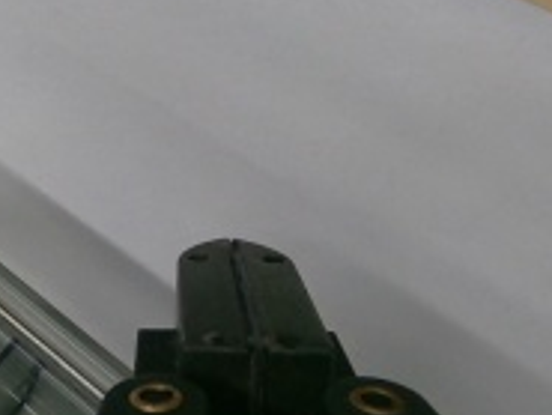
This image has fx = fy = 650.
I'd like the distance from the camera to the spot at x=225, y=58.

185 mm

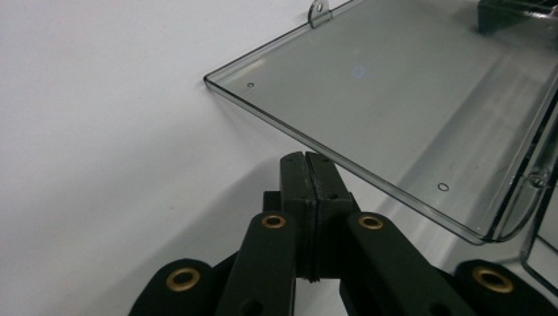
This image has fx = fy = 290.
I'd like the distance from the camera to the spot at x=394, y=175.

129 mm

